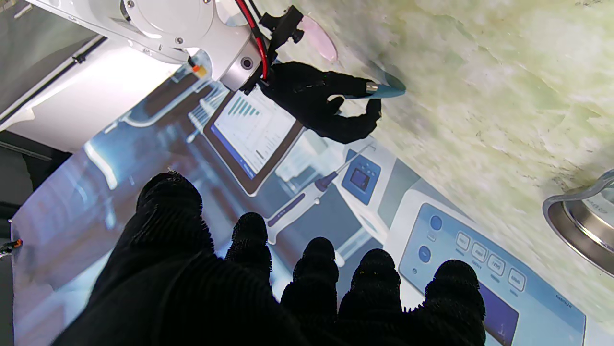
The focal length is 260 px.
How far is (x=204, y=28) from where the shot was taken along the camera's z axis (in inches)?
9.83

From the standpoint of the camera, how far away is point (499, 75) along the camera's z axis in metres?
0.202

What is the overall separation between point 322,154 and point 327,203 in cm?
14.9

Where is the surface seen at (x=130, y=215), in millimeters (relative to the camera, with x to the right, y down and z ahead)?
(-601, 150, 901)

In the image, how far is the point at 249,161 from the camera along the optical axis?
0.834m

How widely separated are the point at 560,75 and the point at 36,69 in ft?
6.078

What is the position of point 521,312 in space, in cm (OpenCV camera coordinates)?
(39.9, 25.8, 47.5)

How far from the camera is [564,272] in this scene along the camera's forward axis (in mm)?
373

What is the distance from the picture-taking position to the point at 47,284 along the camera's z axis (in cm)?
88.5

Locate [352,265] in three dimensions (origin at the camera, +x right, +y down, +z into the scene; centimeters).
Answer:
(11.1, 21.4, 59.7)

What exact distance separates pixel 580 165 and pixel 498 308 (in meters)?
0.408

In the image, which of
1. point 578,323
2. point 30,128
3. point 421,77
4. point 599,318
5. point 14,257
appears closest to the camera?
point 421,77

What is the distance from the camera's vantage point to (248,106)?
0.936 m

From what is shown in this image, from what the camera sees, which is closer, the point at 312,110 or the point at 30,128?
the point at 312,110

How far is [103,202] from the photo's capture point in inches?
37.92

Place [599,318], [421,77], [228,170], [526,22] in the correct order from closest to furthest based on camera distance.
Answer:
[526,22], [421,77], [599,318], [228,170]

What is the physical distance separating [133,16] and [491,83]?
31.4 cm

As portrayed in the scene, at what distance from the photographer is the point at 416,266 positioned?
21.74 inches

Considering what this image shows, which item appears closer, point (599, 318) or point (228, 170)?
point (599, 318)

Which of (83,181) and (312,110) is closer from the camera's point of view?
(312,110)

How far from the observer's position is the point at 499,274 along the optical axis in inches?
20.03

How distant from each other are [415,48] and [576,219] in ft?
0.733

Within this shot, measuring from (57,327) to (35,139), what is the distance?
3.331 metres
